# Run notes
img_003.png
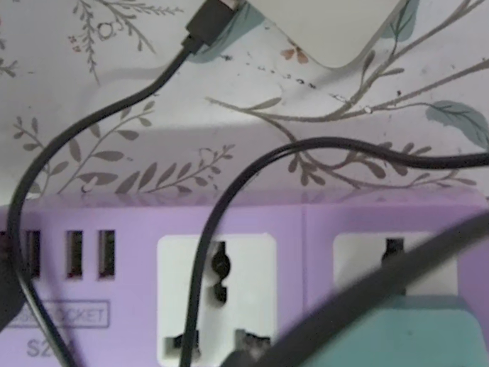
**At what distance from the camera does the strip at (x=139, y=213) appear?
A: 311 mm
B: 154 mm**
B

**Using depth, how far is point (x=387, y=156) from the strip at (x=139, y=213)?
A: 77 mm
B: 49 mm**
A

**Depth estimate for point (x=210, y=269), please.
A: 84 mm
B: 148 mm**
B

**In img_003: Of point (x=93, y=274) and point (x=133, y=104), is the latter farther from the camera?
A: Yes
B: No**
A

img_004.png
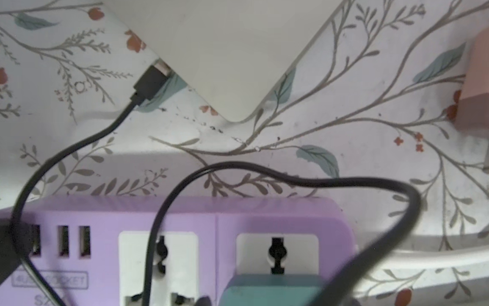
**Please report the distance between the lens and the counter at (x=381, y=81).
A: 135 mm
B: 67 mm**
A

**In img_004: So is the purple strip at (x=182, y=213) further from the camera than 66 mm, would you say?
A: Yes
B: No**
A

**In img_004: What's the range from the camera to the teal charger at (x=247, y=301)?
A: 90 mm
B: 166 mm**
A

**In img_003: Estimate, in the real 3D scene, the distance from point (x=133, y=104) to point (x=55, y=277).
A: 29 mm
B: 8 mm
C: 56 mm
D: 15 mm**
C

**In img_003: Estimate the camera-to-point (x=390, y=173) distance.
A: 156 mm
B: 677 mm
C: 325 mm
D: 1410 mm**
A

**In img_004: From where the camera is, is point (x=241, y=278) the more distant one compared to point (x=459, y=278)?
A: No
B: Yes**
A

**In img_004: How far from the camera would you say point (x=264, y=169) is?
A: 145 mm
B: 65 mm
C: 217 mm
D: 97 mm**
A

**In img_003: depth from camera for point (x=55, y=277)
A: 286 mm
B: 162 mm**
B

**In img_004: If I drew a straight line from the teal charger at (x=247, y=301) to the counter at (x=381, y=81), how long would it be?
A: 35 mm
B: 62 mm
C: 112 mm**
C

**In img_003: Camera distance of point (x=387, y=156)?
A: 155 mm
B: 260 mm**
A

